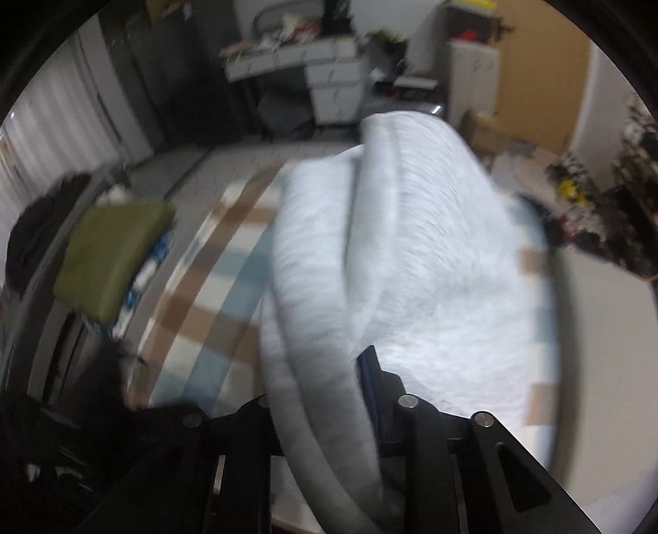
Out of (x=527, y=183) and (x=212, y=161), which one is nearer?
(x=527, y=183)

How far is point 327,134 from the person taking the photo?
1461 mm

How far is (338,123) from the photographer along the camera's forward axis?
1351mm

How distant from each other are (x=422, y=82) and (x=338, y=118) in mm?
583

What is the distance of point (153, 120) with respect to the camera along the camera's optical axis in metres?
1.36

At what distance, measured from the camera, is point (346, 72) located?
104.1cm

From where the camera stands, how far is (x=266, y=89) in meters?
1.28

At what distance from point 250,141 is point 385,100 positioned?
1.02 meters

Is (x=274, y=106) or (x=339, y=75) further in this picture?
(x=274, y=106)

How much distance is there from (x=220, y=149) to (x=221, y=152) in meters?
0.02

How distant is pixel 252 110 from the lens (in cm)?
138.9

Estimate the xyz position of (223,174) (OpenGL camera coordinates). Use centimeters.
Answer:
(-71.6, 72.1, -143.2)

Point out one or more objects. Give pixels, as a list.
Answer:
- garment (411,254)

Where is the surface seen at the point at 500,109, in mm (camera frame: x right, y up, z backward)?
(942, 988, -933)

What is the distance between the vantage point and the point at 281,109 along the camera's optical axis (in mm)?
1385

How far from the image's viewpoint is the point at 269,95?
1322 mm

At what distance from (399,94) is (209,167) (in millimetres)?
1342
